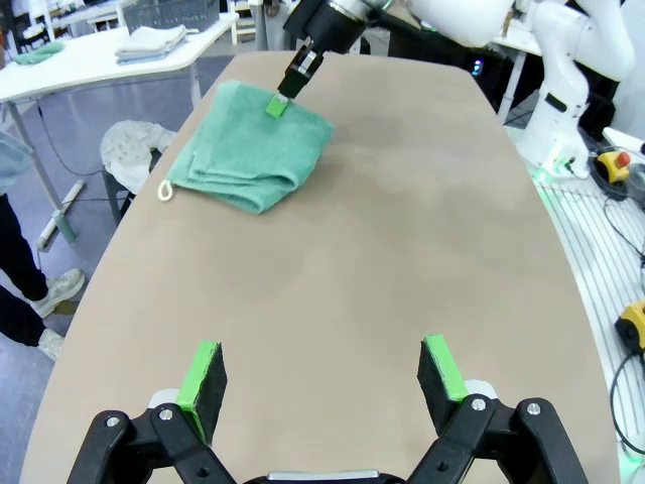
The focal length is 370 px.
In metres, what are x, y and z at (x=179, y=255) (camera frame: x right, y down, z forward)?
(-0.162, 0.007, 0.403)

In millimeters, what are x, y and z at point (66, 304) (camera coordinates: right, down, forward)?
(-1109, 239, 1317)

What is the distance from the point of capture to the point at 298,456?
0.269 meters

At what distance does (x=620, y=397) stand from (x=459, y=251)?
395 millimetres

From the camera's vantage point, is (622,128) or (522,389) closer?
(522,389)

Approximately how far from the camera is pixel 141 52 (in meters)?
0.824

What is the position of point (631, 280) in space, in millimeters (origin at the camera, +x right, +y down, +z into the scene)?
(654, 66, 568)

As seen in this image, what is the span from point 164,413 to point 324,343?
25.8 cm

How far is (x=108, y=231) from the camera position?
1.616m

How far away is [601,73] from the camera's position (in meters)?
0.530

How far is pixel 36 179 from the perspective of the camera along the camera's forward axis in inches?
74.98

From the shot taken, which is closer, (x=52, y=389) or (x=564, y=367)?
(x=52, y=389)

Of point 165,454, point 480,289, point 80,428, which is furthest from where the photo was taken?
point 480,289

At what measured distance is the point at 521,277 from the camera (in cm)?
39.5

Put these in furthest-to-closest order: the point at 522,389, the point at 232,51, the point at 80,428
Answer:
the point at 232,51 → the point at 522,389 → the point at 80,428

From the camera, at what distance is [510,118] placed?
2.281 meters

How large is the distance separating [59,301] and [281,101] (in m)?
1.427

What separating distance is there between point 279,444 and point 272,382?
2.26 inches

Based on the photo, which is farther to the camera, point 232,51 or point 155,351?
point 232,51

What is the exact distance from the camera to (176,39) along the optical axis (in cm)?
88.0

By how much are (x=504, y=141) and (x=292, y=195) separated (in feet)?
1.362

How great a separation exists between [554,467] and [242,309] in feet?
1.072

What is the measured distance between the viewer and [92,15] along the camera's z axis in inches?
92.58
